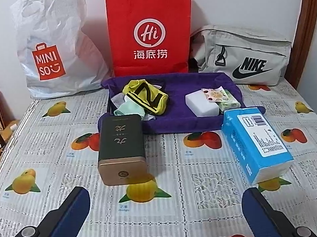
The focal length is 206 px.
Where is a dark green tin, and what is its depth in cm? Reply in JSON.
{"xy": [121, 148], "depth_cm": 33.3}
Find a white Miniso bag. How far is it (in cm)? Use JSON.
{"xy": [52, 44], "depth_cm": 41.2}
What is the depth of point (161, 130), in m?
0.434
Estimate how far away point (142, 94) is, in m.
0.476
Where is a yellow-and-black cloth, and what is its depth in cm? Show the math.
Position in the image: (145, 97)
Edge pixels: (128, 83), (165, 109)
Size in pixels = √((165 - 128)² + (109 - 83)²) = 45 px
Actual size ≈ 10.8 cm
Depth = focal length · actual size / size in pixels = 206 · 10.8 / 45 = 49.4 cm
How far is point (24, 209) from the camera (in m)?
0.292
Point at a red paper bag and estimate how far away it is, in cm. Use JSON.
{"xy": [149, 32], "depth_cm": 50.6}
